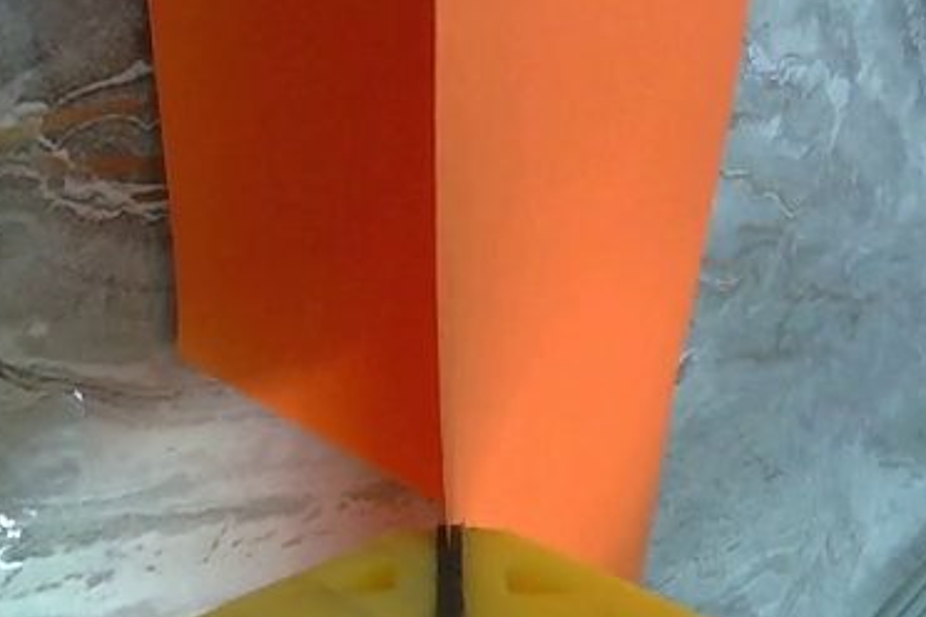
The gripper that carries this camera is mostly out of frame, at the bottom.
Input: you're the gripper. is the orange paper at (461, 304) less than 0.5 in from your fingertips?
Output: Nope.
